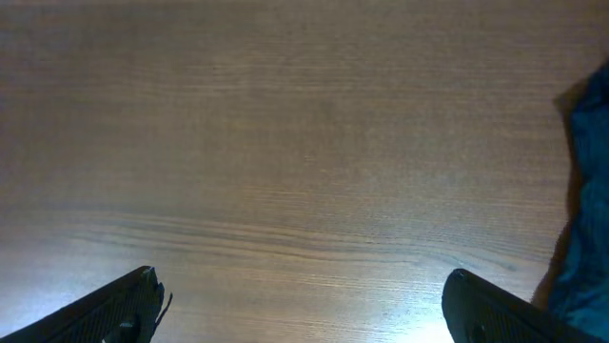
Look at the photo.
For the next grasp on the navy garment at pixel [578, 304], shift left or shift right? Tell me briefly.
Right, that's it.
Say whether I should move up or down, in my camera's view, to point at the navy garment at pixel [578, 304]. Tell me briefly.
Down, as the camera sees it.
How far in the gripper's pointing direction does the navy garment at pixel [578, 304] lie beyond the fingertips? Tell me briefly.
13.7 centimeters.
